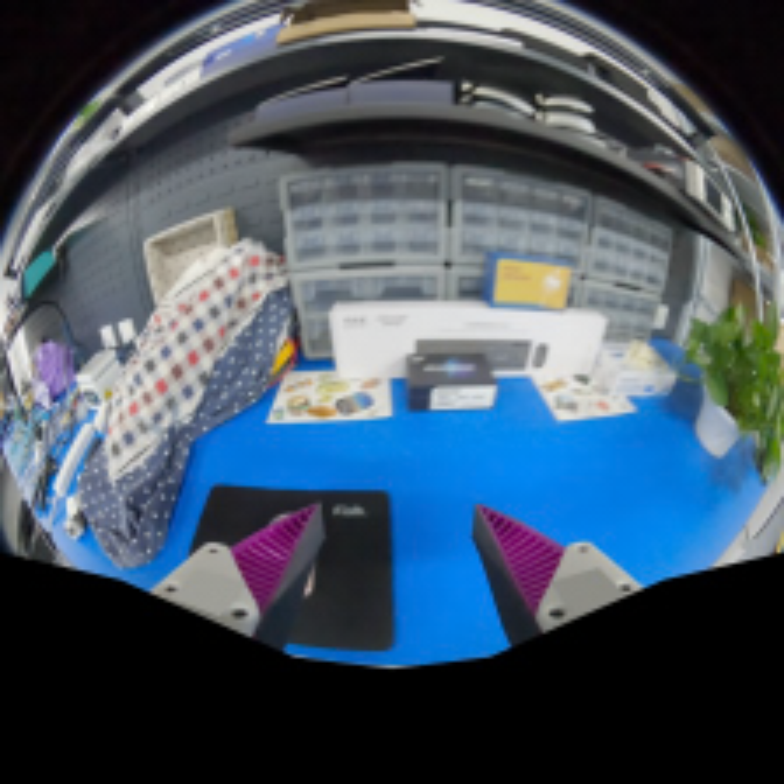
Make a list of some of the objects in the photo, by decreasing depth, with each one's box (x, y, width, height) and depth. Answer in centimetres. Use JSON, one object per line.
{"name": "sticker sheet", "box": [270, 371, 122, 53], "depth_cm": 54.4}
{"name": "long white box", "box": [329, 301, 280, 77], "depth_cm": 52.9}
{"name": "sticker sheet", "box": [532, 378, 105, 42], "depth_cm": 51.7}
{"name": "small black box", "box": [406, 354, 91, 56], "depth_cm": 48.7}
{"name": "yellow box", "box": [486, 256, 84, 52], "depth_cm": 46.0}
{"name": "checkered cloth", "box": [105, 242, 182, 241], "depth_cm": 44.2}
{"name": "black mouse pad", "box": [189, 486, 203, 165], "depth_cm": 25.4}
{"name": "purple object", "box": [231, 504, 87, 108], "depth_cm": 9.6}
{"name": "purple object", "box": [476, 508, 88, 108], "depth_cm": 9.4}

